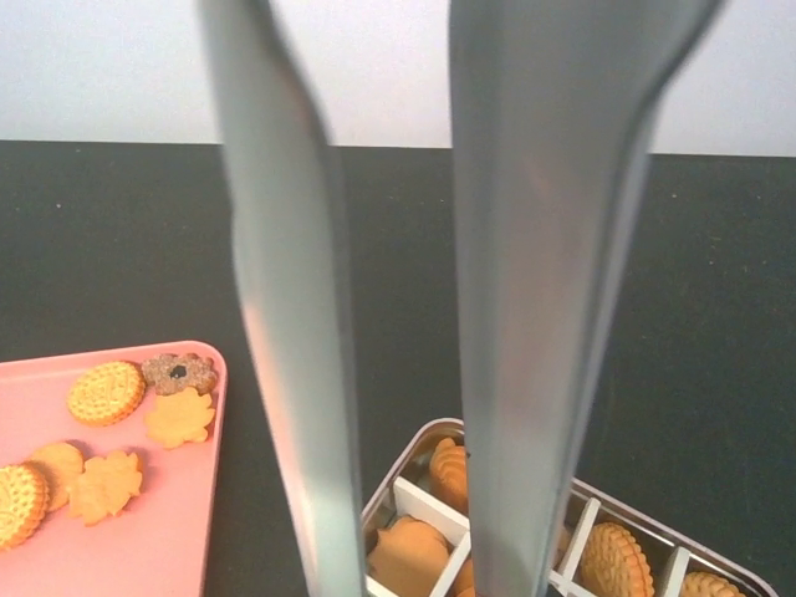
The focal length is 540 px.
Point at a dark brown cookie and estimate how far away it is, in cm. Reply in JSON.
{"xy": [174, 372], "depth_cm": 36.2}
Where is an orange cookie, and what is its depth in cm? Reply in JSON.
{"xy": [182, 416], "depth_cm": 33.4}
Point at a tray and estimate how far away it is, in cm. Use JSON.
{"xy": [137, 554], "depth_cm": 29.1}
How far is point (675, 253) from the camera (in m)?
0.446
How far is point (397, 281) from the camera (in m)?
0.430
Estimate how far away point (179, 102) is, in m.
0.580
